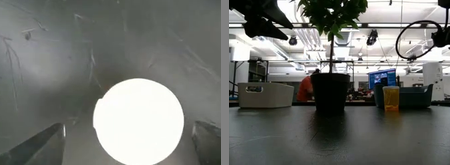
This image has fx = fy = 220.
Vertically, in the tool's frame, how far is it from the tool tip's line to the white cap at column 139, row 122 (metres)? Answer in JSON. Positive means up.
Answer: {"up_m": 0.003}
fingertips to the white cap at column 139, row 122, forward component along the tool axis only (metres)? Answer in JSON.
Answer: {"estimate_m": 0.006}
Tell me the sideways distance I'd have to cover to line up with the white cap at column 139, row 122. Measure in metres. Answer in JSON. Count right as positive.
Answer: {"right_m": 0.003}
